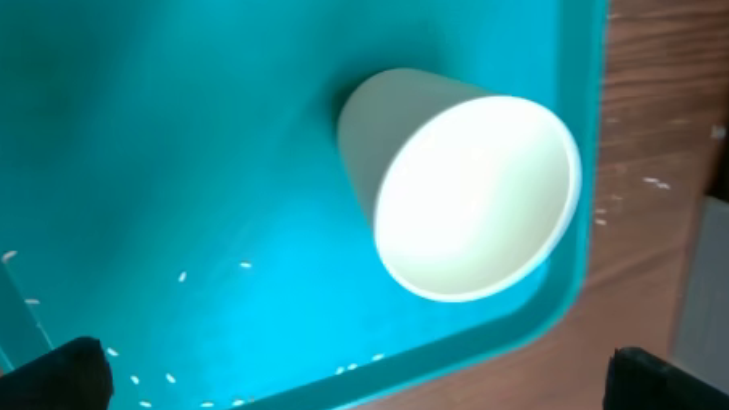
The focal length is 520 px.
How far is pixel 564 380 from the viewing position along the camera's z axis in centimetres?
39.5

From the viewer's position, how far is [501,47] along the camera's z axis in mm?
247

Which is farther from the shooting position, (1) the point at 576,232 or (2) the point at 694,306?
(2) the point at 694,306

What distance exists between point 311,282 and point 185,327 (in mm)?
67

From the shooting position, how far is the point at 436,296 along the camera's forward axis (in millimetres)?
184

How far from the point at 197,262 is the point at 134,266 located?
28mm

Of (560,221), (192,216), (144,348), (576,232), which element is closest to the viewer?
(560,221)

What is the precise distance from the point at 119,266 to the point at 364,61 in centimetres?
14.5

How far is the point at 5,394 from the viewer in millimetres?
70

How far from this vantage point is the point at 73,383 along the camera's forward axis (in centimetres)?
8.4

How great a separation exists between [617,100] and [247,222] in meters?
0.211

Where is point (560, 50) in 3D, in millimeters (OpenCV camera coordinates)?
(97, -77, 256)

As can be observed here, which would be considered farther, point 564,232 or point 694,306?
point 694,306

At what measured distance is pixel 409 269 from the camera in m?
0.179

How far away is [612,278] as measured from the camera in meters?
0.358

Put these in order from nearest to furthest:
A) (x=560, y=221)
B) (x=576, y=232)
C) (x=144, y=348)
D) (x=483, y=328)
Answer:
(x=560, y=221), (x=144, y=348), (x=576, y=232), (x=483, y=328)

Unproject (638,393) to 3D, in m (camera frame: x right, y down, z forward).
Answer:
(0.045, 0.031, 0.087)

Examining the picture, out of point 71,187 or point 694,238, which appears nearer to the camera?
point 71,187

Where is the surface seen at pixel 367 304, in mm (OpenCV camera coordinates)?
(2, 55, 295)

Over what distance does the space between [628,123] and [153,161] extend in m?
0.255

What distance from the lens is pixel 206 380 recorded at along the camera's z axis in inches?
11.26

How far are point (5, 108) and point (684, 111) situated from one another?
0.347 m

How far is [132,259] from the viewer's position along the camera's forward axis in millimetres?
240
